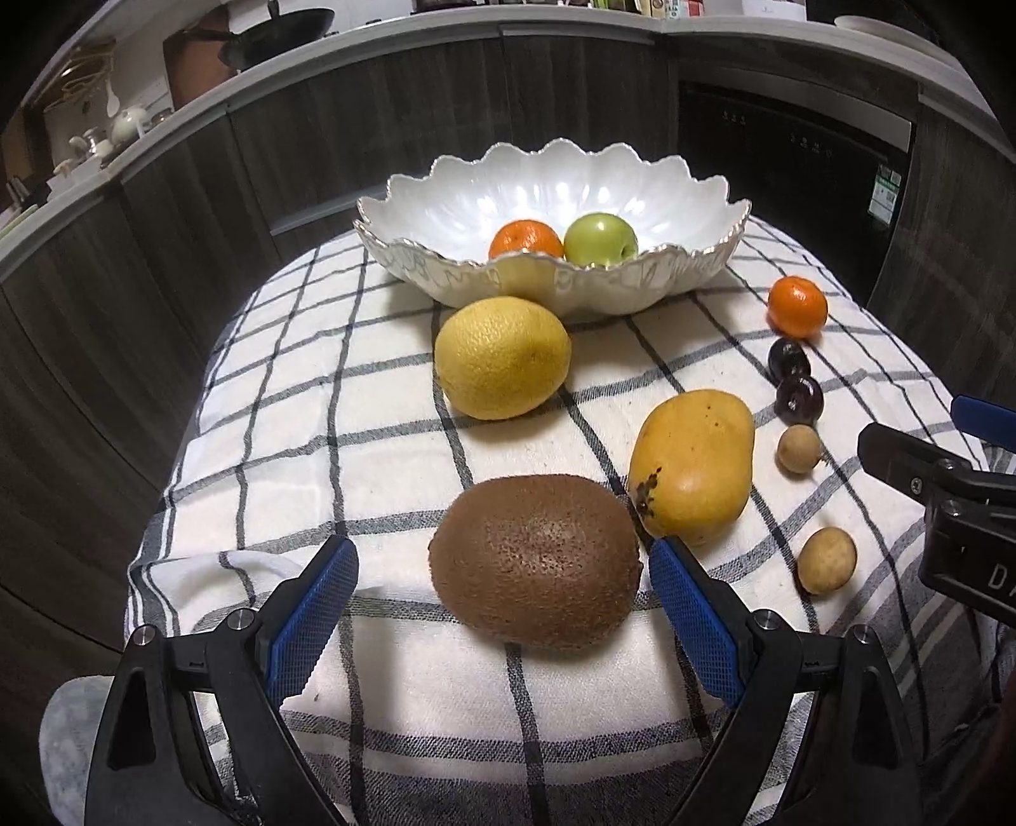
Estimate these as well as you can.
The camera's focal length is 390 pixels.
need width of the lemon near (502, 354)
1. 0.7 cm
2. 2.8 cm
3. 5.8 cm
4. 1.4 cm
3

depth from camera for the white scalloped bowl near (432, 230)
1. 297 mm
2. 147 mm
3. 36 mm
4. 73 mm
1

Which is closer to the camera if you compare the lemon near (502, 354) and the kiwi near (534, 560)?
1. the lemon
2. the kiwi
2

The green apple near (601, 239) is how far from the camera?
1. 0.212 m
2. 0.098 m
1

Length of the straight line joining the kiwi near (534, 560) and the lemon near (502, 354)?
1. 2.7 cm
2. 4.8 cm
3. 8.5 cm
3

